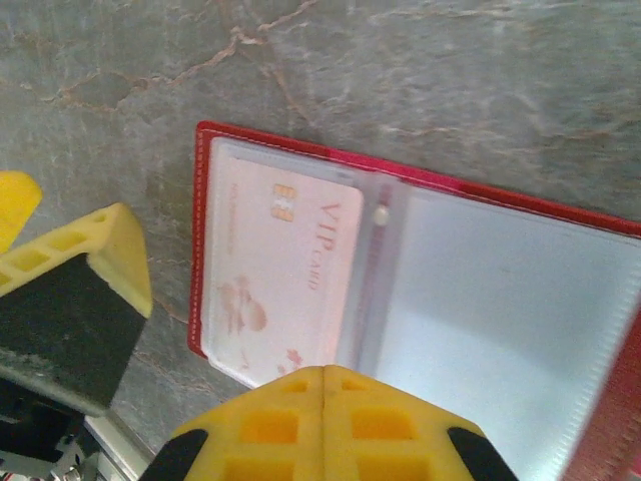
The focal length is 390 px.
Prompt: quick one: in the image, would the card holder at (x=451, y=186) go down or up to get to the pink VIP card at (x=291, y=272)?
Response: down

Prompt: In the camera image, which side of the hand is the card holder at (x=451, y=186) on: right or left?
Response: right

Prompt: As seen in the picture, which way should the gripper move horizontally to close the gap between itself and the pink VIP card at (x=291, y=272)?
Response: left

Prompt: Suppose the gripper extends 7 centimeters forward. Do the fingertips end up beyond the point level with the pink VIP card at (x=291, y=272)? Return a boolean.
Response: True

